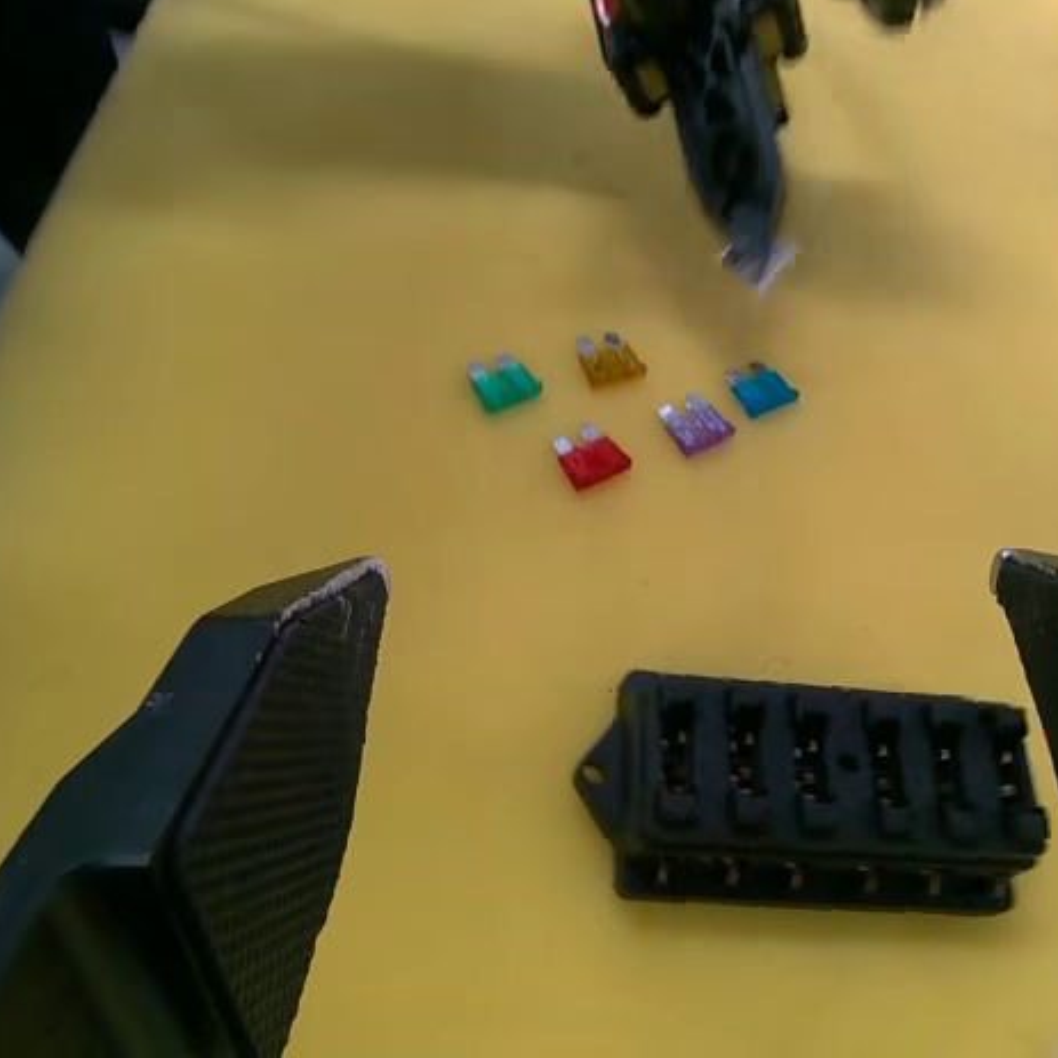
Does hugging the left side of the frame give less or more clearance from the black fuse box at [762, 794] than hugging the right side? More
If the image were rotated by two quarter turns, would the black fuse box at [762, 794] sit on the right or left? Left
